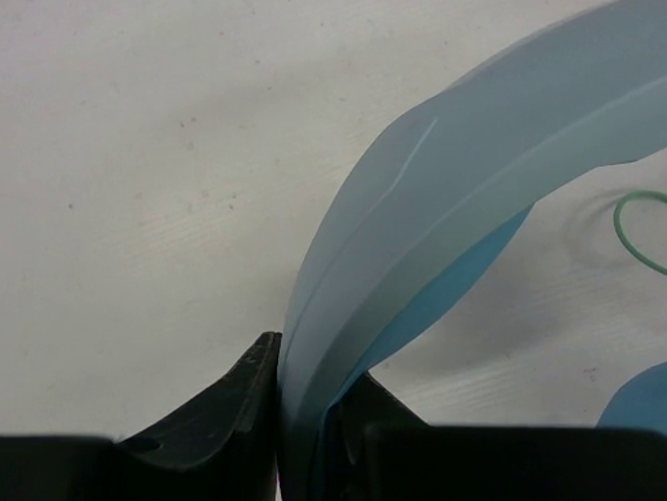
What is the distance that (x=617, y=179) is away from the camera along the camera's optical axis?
0.335m

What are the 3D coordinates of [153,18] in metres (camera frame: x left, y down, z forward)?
(0.110, -0.141, 0.332)

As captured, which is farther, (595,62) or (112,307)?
(112,307)

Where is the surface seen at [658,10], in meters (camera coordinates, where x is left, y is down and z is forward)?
(-0.047, -0.034, 0.079)

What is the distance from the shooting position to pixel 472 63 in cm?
33.3

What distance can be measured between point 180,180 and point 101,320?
10.2 cm

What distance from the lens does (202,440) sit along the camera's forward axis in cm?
7.4

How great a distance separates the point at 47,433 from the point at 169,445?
0.326 m

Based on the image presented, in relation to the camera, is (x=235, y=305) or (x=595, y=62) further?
(x=235, y=305)

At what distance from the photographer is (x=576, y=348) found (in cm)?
33.6

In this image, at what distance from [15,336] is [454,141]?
34.5 centimetres

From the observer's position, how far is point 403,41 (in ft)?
1.092

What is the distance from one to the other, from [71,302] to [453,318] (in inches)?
9.57

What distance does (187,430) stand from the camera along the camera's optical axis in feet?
0.256

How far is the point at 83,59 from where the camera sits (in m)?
0.332

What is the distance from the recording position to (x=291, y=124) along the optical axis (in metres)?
0.333

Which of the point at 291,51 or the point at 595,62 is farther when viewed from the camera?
the point at 291,51

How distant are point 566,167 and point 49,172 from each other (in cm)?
33.7

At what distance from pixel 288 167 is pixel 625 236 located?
0.704 ft

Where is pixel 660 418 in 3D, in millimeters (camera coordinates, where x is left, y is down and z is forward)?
(-106, 54, 169)

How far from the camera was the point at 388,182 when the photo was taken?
0.090 metres
